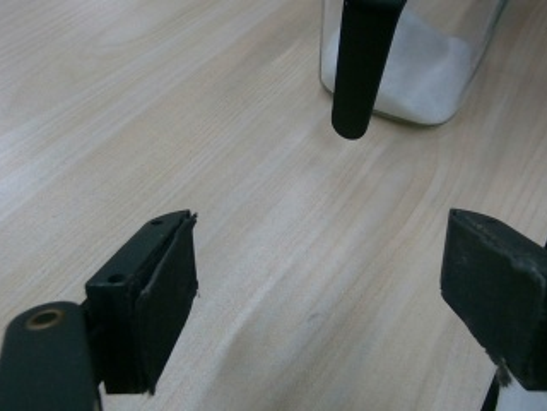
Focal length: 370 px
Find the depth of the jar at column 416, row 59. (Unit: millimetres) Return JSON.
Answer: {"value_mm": 150}
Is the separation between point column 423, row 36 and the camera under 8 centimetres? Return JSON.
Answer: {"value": false}
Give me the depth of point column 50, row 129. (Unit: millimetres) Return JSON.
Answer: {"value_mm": 197}
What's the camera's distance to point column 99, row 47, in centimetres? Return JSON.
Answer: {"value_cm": 23.5}
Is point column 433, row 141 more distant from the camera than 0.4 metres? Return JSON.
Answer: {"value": false}
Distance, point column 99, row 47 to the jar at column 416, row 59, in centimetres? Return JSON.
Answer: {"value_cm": 19.0}
